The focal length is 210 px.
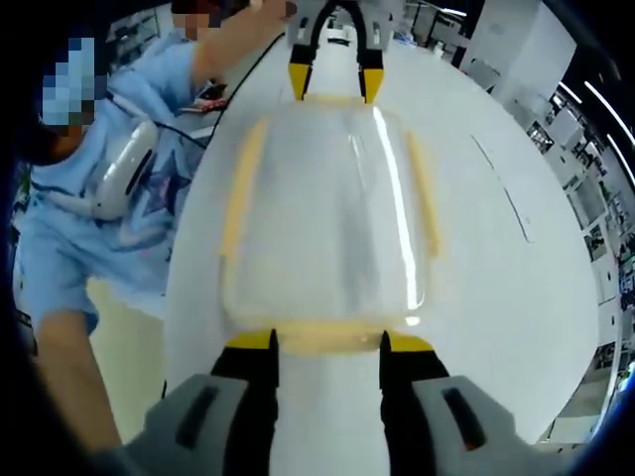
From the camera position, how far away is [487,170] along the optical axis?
0.321m

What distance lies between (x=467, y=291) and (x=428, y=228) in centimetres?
9.3

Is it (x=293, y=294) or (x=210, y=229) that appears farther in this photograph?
(x=210, y=229)

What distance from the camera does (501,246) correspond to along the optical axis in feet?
0.799

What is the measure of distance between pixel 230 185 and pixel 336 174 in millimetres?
134

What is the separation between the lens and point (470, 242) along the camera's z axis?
0.238m

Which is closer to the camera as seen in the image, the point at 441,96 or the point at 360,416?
the point at 360,416

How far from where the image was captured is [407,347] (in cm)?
8.3

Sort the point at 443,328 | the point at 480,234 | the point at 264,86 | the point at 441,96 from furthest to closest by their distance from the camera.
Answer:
the point at 441,96
the point at 264,86
the point at 480,234
the point at 443,328

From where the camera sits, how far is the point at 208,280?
18.6cm

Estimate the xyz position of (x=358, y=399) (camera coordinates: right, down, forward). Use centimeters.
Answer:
(2.6, 14.8, 15.2)

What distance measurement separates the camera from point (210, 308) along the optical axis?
17.4 centimetres

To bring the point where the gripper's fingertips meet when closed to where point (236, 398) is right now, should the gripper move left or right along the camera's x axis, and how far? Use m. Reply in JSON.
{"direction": "left", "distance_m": 0.040}

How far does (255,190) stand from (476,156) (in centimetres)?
42.7

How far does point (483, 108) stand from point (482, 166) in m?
0.500

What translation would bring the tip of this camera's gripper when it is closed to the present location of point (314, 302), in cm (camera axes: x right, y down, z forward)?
(-2.5, -0.2, 4.6)

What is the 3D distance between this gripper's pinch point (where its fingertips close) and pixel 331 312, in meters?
0.044

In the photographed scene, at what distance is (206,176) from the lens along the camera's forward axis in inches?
9.52

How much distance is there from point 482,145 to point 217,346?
61.3 centimetres

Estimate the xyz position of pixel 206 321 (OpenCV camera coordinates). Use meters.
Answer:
(-0.121, 0.080, 0.168)

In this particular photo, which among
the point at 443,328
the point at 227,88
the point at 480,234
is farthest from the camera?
the point at 227,88

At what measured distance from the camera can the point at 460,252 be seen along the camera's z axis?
0.754ft

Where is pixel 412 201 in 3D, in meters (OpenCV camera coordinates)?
(0.105, -0.050, 0.252)

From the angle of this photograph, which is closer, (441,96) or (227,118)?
(227,118)

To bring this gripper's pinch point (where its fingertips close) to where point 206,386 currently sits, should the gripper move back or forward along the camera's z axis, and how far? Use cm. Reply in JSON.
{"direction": "back", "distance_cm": 8.1}

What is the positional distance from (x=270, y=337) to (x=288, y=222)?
0.127 m

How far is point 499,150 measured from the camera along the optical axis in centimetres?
37.9
